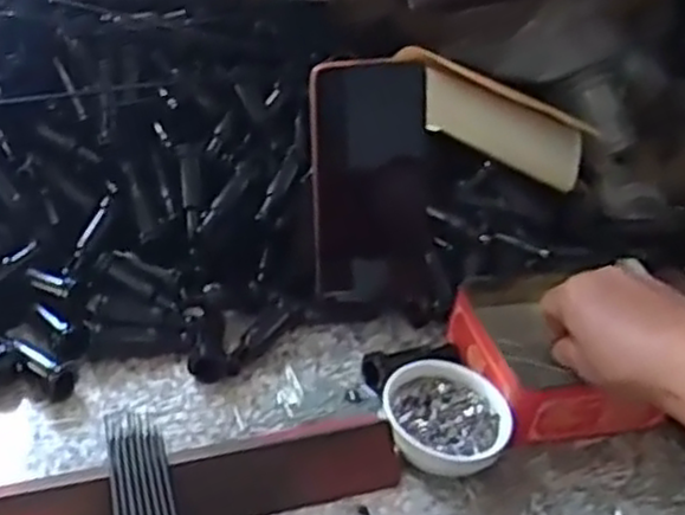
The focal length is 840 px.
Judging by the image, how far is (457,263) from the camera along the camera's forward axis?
62.9cm

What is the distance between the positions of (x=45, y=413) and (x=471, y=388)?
257 millimetres

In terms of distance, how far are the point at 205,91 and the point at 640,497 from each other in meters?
0.388

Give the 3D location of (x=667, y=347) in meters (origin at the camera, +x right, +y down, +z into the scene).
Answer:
(0.161, 0.043, 0.452)

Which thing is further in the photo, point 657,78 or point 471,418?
point 657,78

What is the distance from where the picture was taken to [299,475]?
0.492m

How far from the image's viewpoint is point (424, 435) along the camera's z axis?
51.3 cm

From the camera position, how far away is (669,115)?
2.532 ft

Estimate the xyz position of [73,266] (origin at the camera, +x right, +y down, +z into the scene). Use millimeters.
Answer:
(-183, 6, 560)

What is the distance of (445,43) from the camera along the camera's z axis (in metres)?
0.784

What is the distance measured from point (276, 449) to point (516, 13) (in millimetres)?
462

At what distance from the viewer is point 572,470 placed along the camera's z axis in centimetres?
53.5

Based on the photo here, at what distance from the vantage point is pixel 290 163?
62.2cm

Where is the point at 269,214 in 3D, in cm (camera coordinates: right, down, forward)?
(-5.3, -3.1, 58.6)

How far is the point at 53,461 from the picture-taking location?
0.470m

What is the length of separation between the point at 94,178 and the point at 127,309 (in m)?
0.120

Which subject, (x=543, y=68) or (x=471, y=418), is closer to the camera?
(x=471, y=418)

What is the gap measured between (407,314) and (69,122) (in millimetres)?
287

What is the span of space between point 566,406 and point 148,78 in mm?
366

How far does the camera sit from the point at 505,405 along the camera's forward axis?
20.64 inches
